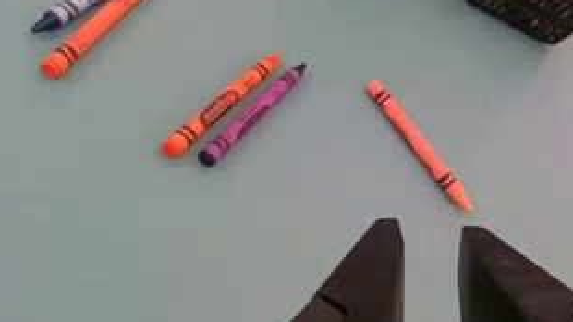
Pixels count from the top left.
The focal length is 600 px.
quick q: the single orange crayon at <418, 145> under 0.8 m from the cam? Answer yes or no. yes
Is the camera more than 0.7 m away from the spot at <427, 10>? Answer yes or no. no
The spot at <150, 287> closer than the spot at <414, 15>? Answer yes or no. yes
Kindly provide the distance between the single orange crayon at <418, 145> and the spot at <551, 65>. 0.188 m
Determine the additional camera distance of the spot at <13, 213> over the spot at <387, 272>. 0.145 m
